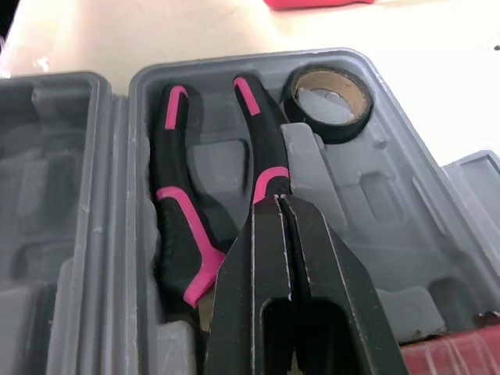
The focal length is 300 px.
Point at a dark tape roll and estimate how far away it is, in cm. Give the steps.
Pixel: (336, 129)
Endpoints: (289, 78), (365, 124)
Size in pixels = sqrt((365 - 289)^2 + (124 - 78)^2) = 89 px
Actual size ≈ 4.0 cm
Depth = focal length * actual size / size in pixels = 300 * 4.0 / 89 = 13.5 cm
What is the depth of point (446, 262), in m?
0.10
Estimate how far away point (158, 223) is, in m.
0.10
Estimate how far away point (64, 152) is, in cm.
12.7
